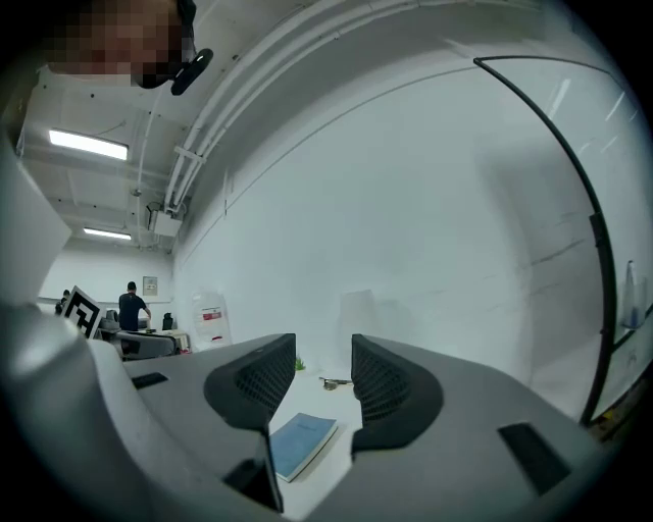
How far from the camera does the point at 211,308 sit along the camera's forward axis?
1207 mm

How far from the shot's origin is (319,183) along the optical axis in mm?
808

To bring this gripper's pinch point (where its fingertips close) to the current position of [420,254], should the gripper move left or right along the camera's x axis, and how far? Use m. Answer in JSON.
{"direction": "right", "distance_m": 0.370}

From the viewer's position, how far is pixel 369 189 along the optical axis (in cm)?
64.7

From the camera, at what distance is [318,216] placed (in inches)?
31.03

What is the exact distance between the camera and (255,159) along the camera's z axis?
134.6cm

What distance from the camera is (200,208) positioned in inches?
89.40

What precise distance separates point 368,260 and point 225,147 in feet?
9.075

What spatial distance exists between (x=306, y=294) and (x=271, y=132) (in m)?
1.598

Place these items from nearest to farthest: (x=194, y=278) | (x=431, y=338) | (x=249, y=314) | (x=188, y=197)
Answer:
(x=431, y=338)
(x=249, y=314)
(x=194, y=278)
(x=188, y=197)

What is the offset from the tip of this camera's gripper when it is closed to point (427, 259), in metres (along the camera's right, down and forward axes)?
(0.388, -0.045, 0.395)

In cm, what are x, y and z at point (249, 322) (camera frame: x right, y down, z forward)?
(-56.0, 50.0, 105.5)

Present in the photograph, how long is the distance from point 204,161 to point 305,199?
164.0 cm

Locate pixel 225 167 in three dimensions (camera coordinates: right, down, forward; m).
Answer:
(-1.375, -1.272, 1.786)

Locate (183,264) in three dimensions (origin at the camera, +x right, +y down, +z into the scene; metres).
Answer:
(-3.261, 0.172, 2.851)

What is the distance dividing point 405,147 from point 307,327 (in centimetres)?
99.7

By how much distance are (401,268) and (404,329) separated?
0.774 feet

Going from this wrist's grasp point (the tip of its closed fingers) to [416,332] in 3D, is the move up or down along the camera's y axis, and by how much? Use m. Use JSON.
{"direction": "down", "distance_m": 0.229}

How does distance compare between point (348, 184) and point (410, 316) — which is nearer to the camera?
point (410, 316)

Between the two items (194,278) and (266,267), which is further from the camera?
(194,278)

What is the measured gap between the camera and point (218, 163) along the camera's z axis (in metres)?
1.993

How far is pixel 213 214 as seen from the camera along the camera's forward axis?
1.769 metres

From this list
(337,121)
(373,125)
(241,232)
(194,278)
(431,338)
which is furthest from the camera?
(194,278)

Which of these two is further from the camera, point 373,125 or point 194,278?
point 194,278

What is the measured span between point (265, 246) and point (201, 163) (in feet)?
5.126

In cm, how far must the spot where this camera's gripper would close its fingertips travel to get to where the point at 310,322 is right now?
70.3

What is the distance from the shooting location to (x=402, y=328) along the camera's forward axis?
1.698 ft
